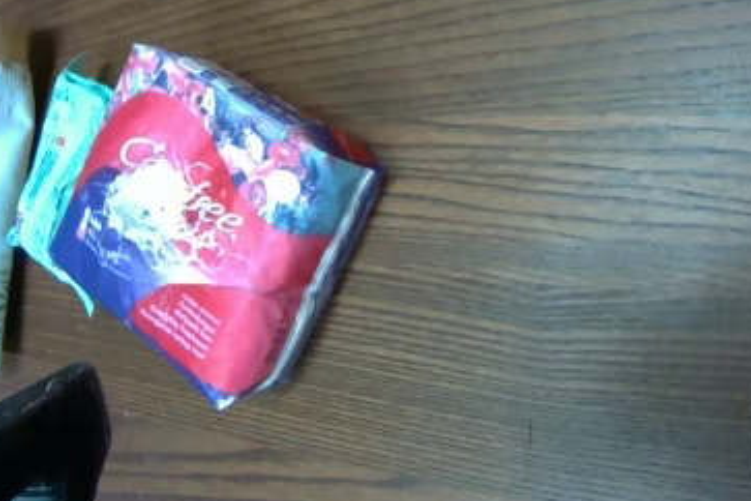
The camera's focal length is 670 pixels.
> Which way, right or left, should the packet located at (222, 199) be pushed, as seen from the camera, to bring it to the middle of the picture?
right
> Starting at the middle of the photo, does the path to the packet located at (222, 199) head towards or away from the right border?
away from
